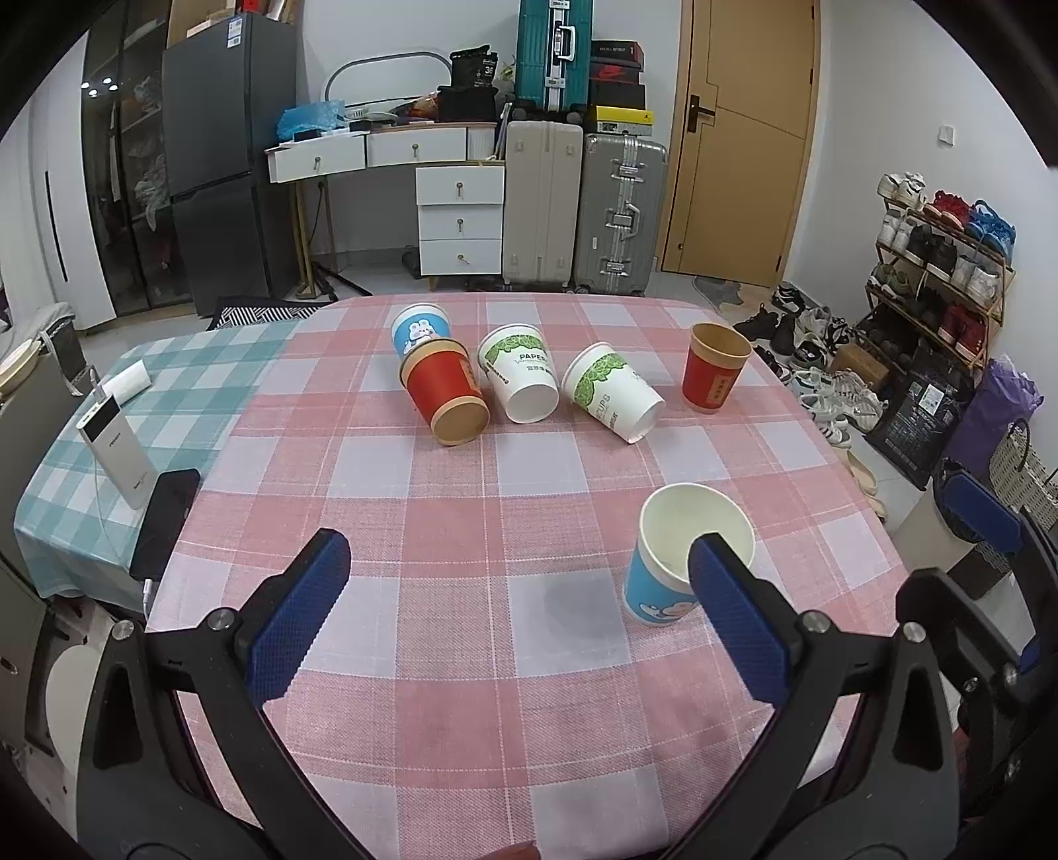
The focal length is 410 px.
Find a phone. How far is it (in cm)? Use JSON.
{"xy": [174, 491], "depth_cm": 38.3}
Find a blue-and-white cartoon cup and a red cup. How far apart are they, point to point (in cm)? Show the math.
Blue-and-white cartoon cup: at (420, 323), depth: about 42.6 cm
Red cup: at (438, 380), depth: about 35.8 cm
Offset in the image plane: about 7.7 cm
Depth offset = 42.6 - 35.8 = 6.8 cm
Straight-line distance = sqrt(offset in the image plane^2 + depth offset^2) = sqrt(7.7^2 + 6.8^2) = 10.3 cm
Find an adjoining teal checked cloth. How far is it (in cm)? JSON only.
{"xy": [203, 378], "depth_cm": 58.9}
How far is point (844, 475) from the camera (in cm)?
36.0
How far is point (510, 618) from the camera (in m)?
0.251
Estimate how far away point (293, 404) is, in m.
0.408
